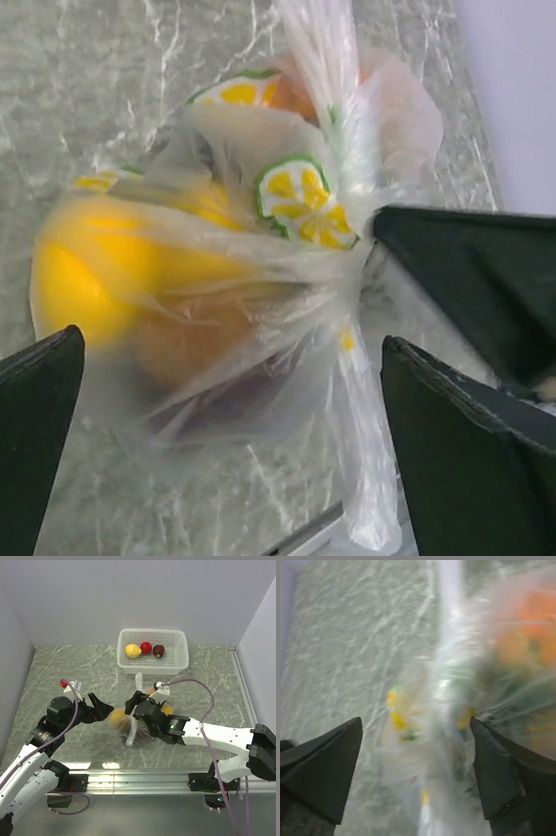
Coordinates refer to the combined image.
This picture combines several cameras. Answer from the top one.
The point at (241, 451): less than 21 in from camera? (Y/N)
Y

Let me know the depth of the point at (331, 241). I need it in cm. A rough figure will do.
24 cm

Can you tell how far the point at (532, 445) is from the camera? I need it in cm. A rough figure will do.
8 cm

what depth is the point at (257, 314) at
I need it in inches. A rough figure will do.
9 in

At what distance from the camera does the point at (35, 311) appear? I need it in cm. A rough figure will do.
28 cm

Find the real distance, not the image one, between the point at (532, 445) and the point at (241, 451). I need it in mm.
322 mm

